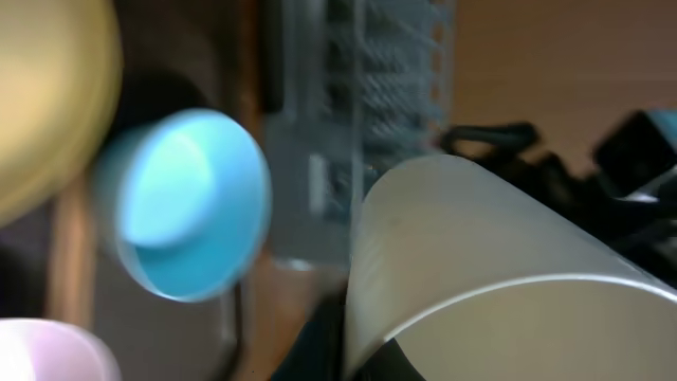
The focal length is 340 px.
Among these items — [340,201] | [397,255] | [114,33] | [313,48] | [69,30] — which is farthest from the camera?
[340,201]

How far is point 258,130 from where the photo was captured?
0.333 meters

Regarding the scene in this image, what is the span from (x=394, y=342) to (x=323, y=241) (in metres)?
0.282

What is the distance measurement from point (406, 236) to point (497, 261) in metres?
0.026

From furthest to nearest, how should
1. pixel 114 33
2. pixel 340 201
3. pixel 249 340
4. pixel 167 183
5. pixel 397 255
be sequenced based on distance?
pixel 249 340 → pixel 340 201 → pixel 167 183 → pixel 114 33 → pixel 397 255

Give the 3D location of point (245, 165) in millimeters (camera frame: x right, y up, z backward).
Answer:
(-73, 19, -262)

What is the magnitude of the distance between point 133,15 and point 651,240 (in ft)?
1.225

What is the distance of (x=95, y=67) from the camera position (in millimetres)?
175

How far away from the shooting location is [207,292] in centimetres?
23.5

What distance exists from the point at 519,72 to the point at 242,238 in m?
0.759

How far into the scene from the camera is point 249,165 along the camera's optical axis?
0.262 metres

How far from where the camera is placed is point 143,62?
218 mm

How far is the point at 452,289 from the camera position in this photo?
60 mm

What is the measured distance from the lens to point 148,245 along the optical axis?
0.236 m

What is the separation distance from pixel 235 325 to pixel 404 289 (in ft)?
1.023

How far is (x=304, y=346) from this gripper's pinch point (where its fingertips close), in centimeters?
3.2

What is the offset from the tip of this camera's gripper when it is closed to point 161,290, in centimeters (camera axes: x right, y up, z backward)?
(-10.6, -2.6, -10.8)

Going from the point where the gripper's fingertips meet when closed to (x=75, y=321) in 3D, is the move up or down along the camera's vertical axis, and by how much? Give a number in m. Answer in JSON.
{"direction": "down", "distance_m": 0.043}

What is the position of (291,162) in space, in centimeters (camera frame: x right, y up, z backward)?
(-4.8, 2.8, -33.3)

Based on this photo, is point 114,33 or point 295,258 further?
point 295,258

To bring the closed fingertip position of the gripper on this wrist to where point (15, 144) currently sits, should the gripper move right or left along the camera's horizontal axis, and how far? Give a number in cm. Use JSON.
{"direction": "left", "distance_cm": 15.2}

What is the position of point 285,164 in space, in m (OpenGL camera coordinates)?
(-0.055, 0.026, -0.336)

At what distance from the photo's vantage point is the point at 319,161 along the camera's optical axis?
0.324 metres

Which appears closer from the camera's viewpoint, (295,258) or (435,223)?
(435,223)

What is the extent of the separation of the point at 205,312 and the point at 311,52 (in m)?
0.245

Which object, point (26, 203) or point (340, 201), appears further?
point (340, 201)

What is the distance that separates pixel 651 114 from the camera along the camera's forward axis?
19.6 cm
